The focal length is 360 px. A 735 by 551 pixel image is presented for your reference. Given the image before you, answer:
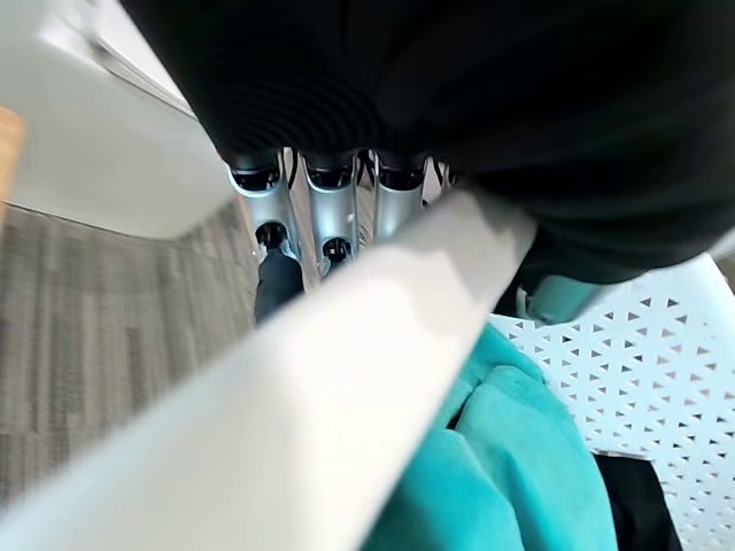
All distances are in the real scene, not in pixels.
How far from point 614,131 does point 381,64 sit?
0.103ft

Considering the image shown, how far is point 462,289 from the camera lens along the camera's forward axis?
7.1 centimetres

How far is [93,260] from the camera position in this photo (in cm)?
80.0

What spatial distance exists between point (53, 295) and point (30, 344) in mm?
115

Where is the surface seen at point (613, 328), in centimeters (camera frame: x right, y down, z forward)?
(14.3, 1.9, 21.6)

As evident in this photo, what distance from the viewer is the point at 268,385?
0.175 ft

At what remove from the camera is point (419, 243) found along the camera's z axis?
0.071 metres

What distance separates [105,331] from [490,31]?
0.913 metres

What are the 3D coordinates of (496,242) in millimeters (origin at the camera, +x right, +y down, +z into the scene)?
(26, -12, 78)

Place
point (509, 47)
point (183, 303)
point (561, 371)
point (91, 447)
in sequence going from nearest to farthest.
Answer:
point (509, 47)
point (561, 371)
point (91, 447)
point (183, 303)

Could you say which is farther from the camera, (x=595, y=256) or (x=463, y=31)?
(x=595, y=256)

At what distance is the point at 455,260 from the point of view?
2.86 inches

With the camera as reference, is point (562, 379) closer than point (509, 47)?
No

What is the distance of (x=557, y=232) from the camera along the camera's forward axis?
0.241 ft

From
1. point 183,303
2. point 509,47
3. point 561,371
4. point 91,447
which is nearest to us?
point 509,47

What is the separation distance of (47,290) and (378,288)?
911mm

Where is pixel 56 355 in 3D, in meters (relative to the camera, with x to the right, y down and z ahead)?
(-0.584, 0.108, 0.659)

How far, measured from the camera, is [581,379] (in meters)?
0.232

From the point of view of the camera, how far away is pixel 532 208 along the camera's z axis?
0.226ft

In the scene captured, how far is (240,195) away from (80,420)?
730mm

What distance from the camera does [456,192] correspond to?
0.080 meters

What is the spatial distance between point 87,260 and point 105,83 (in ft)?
1.219

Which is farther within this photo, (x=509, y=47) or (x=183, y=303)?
(x=183, y=303)
